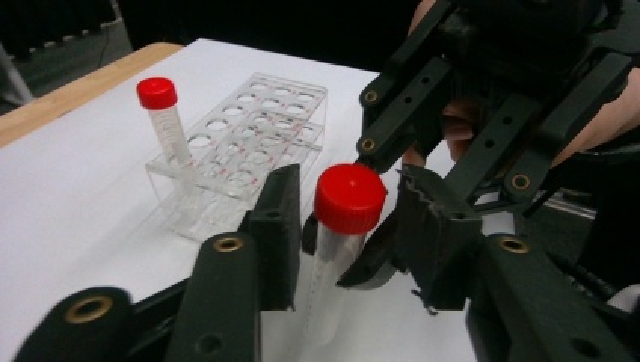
<question>What's the depth to the spot at 578,55? Round it.</question>
<answer>11 centimeters</answer>
<question>Please compute the straight-line distance between the spot at 509,18 and the spot at 35,33. Round it.</question>
<answer>252 centimeters</answer>
<question>Please determine how far apart the spot at 593,107 and the spot at 32,172 are. Round it.</question>
<answer>42 centimeters</answer>
